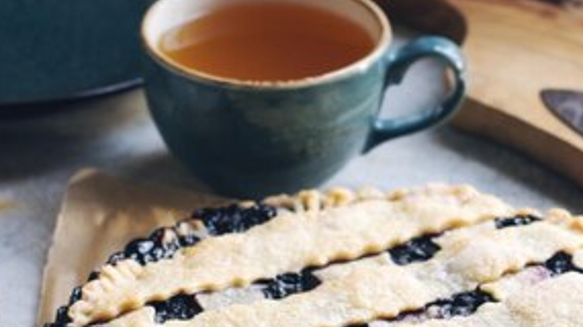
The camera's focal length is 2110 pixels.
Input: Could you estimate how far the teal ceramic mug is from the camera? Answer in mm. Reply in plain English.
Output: The distance from the camera to the teal ceramic mug is 858 mm.
